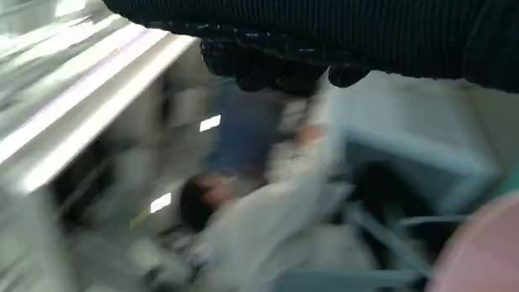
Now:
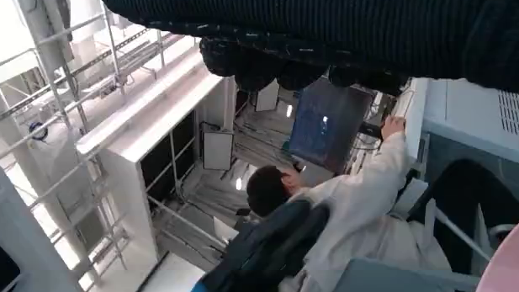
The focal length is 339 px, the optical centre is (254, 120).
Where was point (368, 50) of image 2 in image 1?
on the gripper
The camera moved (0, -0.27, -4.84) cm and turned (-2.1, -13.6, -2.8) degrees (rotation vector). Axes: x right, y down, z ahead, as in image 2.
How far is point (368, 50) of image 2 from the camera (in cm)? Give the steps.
Same point in image 1: it moves with the camera, so can't triangulate
Depth by eye ≈ 6.4 cm
